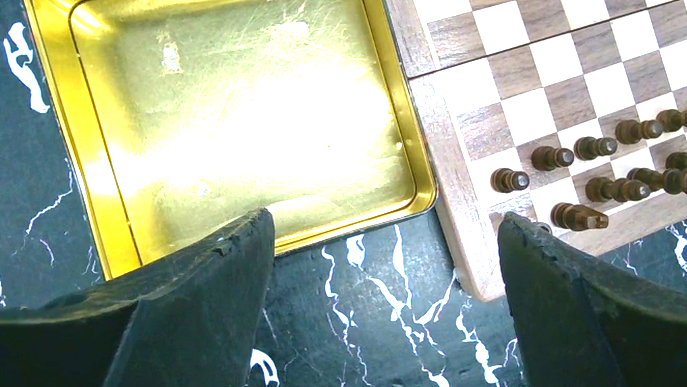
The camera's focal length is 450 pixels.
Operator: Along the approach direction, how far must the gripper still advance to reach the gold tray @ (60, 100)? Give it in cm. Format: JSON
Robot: {"result_cm": 8.1}
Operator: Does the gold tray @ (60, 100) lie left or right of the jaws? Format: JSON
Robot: {"result": "left"}
